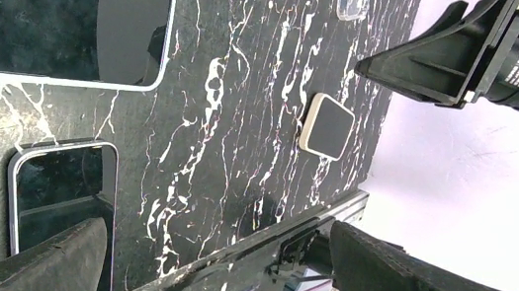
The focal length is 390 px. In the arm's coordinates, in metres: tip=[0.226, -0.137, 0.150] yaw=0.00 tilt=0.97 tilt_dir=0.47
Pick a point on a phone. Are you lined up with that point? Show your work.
Phone: at (56, 12)
Going straight down, the gripper lands at: (37, 146)
Offset right in the picture ~ 0.020 m
Offset up in the picture ~ 0.070 m
Picture right, in the arm's axes = (cos(yaw), sin(yaw)) = (cos(0.00), sin(0.00)) = (1.000, 0.000)
Picture up, in the arm's axes = (-sin(yaw), cos(yaw)) = (0.000, 1.000)
Move = offset right * picture right + offset up * picture up = 0.020 * (1.000, 0.000) + 0.070 * (0.000, 1.000) = (0.020, 0.070) m
New position = tip + move = (0.226, -0.137) + (0.020, 0.070) = (0.246, -0.067) m
Distance to move = sqrt(0.020**2 + 0.070**2) = 0.073 m
Lined up (within 0.02 m)? 0.073 >= 0.02, so no
